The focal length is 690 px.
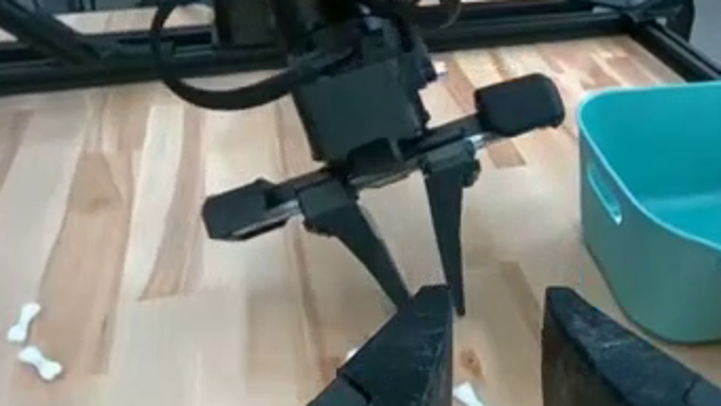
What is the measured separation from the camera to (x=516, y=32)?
0.650m

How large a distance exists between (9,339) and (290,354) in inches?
5.63

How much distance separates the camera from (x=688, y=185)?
0.419 meters

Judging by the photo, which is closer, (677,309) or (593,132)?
(677,309)

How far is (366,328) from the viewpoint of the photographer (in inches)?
14.03

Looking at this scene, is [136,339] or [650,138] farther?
[650,138]

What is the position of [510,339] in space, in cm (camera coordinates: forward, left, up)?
(34.2, -7.6, -6.9)

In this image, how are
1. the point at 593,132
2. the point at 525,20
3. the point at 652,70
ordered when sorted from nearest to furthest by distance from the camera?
the point at 593,132, the point at 652,70, the point at 525,20

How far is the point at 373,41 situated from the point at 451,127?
0.068m

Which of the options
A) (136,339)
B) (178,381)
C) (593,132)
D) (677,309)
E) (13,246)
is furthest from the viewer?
(13,246)

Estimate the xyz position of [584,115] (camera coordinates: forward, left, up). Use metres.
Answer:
(0.378, -0.127, 0.050)

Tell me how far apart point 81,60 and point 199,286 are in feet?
0.980

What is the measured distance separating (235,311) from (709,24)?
118.65 inches

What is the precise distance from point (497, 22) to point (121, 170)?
1.232 ft

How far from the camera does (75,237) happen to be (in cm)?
43.6

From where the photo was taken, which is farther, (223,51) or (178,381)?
(223,51)

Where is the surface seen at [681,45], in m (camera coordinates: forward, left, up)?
(0.601, -0.295, 0.145)

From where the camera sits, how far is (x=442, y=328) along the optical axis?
88mm

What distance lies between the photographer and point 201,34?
0.650 m

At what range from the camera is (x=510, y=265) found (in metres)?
0.388

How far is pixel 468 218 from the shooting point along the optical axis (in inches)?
16.78

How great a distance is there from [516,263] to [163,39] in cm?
41.3

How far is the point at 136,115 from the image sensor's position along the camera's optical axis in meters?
0.565
